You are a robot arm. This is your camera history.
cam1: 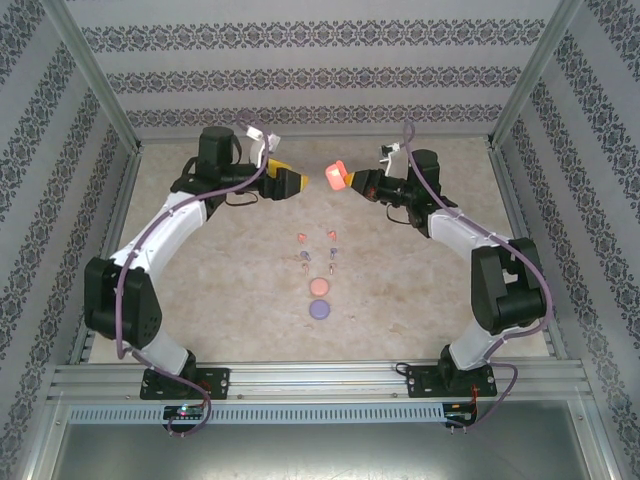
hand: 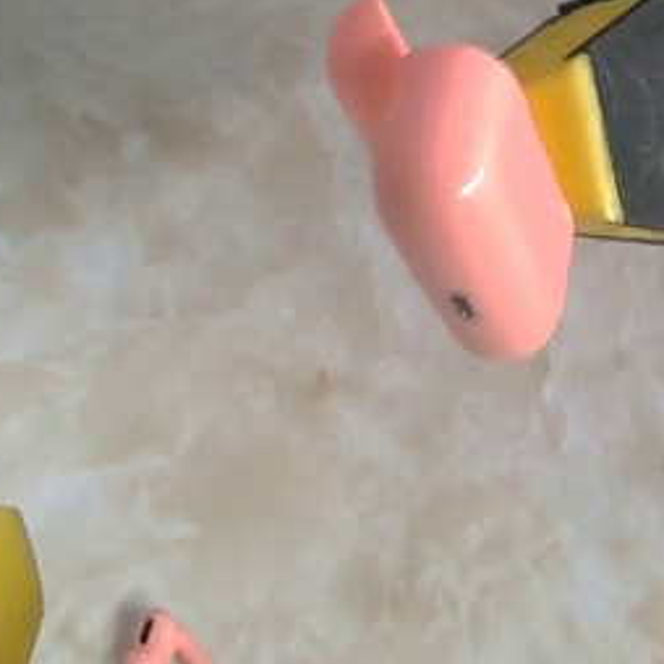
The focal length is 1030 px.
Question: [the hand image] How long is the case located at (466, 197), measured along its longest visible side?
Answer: about 5.6 centimetres

